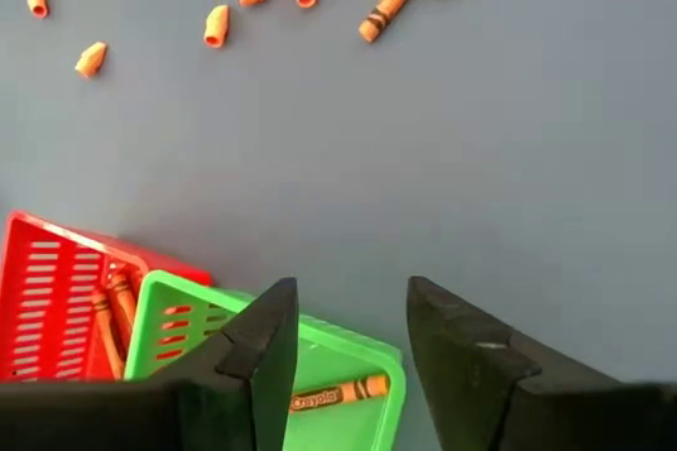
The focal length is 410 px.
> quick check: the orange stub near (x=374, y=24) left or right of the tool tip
Right
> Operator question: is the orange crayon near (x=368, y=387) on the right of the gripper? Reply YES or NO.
YES
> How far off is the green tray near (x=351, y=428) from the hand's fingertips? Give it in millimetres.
109 mm
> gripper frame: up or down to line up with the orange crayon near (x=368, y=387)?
Down
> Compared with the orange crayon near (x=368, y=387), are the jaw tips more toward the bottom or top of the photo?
Top
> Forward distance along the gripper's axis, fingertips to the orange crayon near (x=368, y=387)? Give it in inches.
2.0 in
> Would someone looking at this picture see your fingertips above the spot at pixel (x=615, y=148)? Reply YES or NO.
NO
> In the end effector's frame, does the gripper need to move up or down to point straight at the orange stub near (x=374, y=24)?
Up
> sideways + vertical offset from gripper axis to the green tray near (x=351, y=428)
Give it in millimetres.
Right: 5 mm; down: 98 mm
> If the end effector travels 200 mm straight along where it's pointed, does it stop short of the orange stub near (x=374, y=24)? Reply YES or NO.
NO
